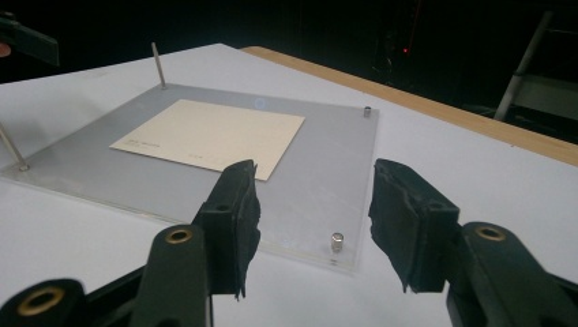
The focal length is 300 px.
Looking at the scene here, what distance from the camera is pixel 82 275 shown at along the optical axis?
0.192m

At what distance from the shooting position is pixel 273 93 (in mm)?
443

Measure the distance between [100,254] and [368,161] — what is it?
0.242 meters

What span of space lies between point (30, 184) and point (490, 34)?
1.993 meters

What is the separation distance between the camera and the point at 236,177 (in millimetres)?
91

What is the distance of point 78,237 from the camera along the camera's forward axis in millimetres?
217

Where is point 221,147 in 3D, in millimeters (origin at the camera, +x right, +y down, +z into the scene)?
(-71, -16, 317)

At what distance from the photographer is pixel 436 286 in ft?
0.244

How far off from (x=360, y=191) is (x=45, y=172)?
11.64 inches

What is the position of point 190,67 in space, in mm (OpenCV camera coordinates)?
(-176, -172, 531)

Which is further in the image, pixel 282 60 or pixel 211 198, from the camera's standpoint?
pixel 282 60

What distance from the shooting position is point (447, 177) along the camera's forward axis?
0.920 feet

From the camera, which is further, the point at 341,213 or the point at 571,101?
the point at 571,101

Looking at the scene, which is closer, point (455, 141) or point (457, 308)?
point (457, 308)

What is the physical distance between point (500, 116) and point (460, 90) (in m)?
0.273

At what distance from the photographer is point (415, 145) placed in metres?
0.328

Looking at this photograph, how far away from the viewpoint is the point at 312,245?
0.702 feet

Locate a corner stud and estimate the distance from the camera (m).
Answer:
(337, 241), 0.206 m
